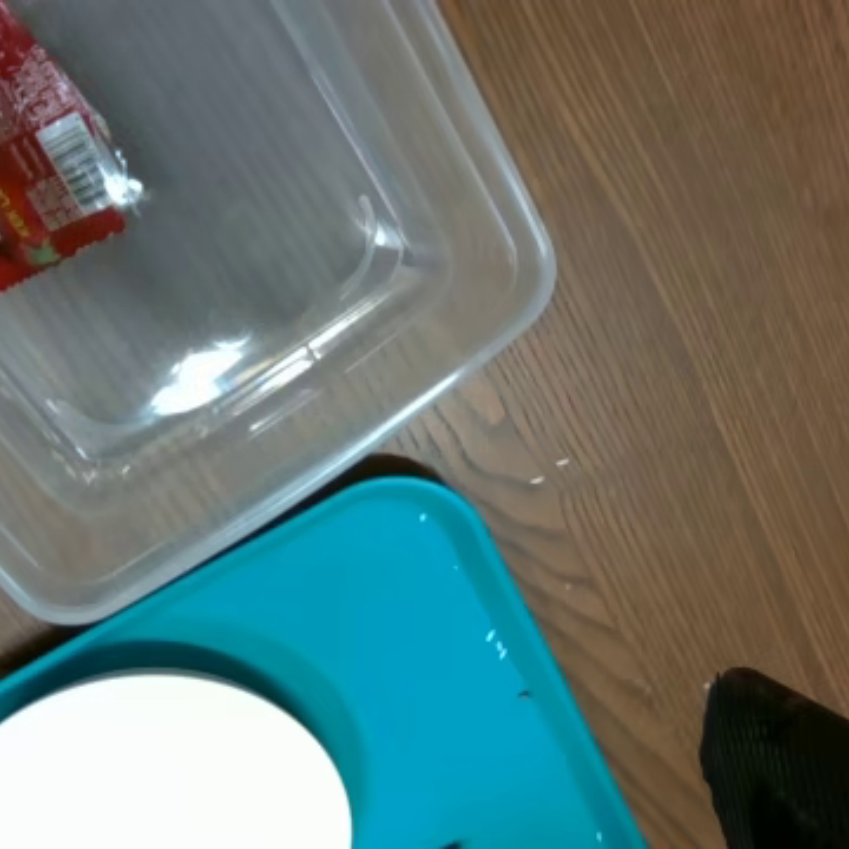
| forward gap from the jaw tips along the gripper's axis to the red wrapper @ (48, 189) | 20.4 cm. |
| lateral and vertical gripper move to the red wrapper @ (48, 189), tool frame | 10.3 cm to the left, 2.9 cm up. |
